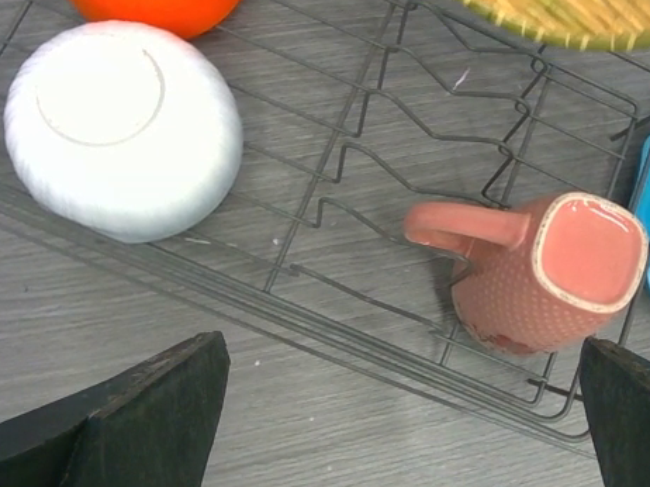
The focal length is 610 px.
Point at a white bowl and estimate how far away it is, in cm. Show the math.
Pixel: (121, 130)
Edge pixels: (81, 224), (168, 33)
Size in pixels = sqrt((168 - 81)**2 + (224 - 33)**2) = 210 px
True size ~ 10.5 cm
Distance = focal length * true size / size in pixels = 610 * 10.5 / 210 = 30.5 cm
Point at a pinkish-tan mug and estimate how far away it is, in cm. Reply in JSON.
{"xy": [540, 272], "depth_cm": 25.6}
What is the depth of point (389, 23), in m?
0.403
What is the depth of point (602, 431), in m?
0.132
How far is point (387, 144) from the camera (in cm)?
38.9
